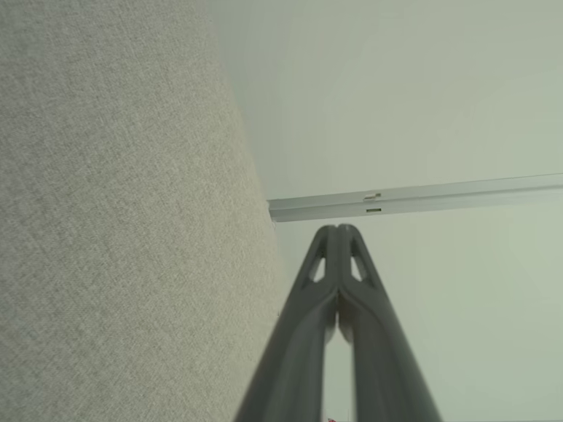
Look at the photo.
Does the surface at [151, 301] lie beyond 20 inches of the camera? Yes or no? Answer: no
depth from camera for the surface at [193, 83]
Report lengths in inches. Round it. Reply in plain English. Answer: From the viewpoint of this photo, the surface at [193, 83] is 12 inches away.
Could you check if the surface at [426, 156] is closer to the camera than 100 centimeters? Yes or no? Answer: yes
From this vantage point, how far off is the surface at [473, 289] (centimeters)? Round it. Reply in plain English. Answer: The surface at [473, 289] appears at a camera distance of 81 centimeters.
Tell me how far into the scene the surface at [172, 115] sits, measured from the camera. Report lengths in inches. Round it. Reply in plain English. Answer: The surface at [172, 115] is at a depth of 10 inches.
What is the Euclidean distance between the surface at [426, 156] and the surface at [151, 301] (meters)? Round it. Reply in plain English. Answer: Between the surface at [426, 156] and the surface at [151, 301], the distance is 0.59 meters.
